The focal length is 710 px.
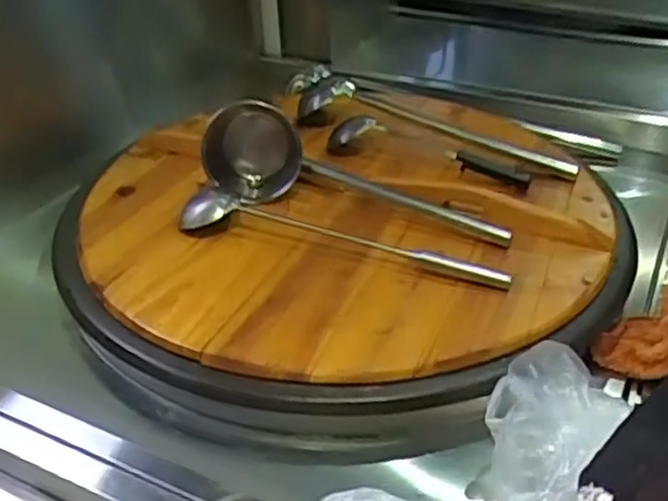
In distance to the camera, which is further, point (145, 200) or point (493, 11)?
point (493, 11)

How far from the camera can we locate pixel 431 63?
2.164 metres

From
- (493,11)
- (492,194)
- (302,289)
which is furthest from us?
(493,11)

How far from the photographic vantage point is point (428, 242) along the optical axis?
38.47 inches

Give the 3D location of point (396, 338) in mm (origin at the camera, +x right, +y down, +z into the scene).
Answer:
(72, 102, 818)

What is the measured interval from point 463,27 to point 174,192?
4.030 ft

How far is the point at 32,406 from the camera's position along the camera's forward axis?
751 millimetres

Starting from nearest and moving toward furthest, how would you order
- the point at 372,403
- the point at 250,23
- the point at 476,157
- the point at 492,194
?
the point at 372,403
the point at 492,194
the point at 476,157
the point at 250,23

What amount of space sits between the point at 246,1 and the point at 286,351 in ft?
3.164

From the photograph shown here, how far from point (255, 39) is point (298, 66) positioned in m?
0.110

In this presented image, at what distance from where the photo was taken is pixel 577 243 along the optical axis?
95.5cm

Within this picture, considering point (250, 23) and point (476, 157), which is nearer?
point (476, 157)

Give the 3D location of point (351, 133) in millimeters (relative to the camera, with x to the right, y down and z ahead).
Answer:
(28, -187, 1152)

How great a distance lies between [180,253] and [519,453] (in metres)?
0.520

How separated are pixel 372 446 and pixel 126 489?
0.264m

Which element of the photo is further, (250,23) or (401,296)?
(250,23)

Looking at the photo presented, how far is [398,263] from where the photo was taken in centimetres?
91.3

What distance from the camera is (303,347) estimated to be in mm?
792

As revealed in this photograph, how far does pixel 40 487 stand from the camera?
0.727 meters

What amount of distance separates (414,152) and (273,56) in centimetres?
58.4

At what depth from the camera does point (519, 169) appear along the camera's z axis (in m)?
1.112

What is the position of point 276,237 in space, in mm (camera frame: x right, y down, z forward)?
(-78, -17, 960)

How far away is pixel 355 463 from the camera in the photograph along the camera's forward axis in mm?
774
